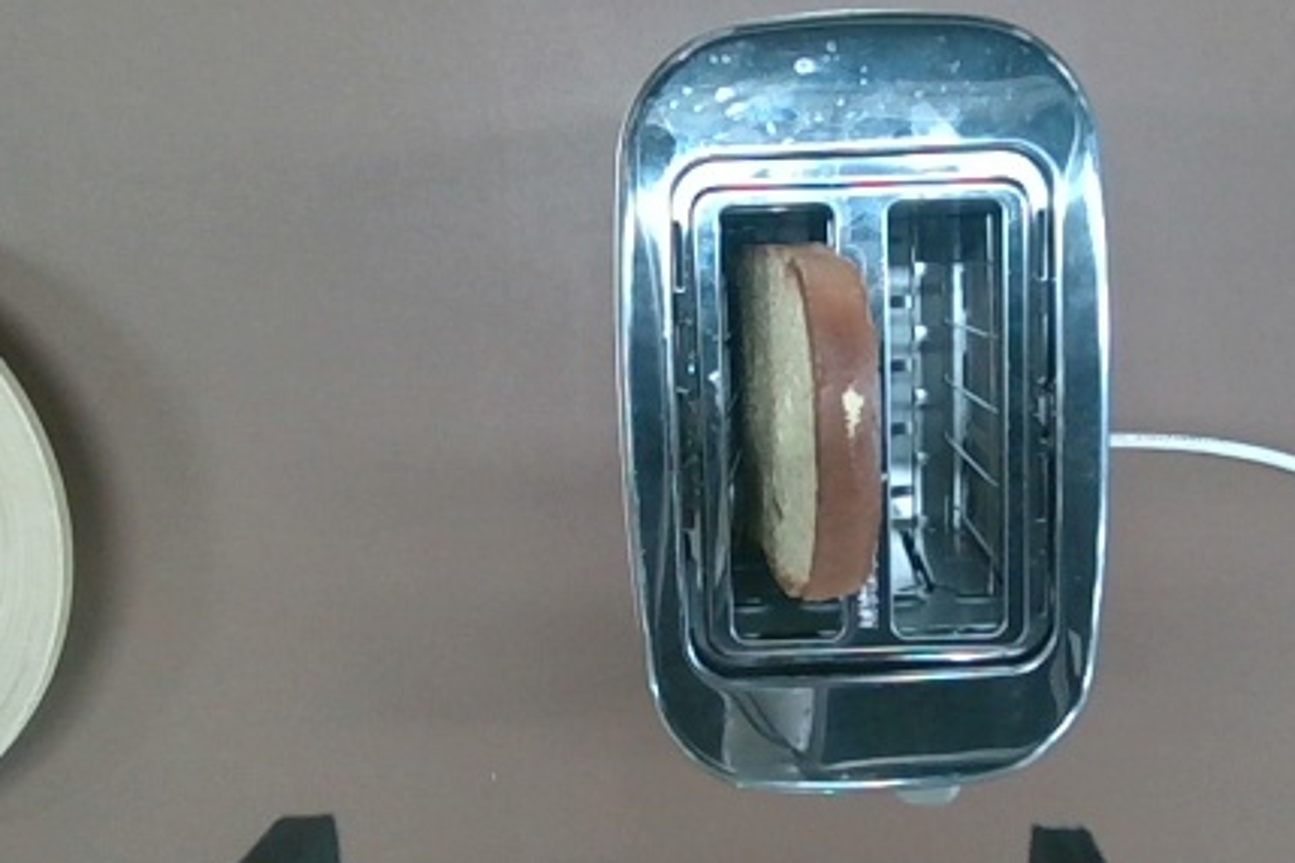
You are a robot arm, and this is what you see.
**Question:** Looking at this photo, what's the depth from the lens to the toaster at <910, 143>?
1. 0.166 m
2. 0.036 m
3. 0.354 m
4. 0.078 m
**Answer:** 3

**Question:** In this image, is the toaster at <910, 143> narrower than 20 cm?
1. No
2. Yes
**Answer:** 2

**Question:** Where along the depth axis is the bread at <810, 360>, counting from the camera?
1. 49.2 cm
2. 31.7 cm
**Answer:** 2

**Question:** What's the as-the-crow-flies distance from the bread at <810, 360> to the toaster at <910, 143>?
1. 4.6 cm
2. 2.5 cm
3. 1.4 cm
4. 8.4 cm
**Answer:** 4

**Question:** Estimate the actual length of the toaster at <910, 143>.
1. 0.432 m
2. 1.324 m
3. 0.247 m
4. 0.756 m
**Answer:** 3

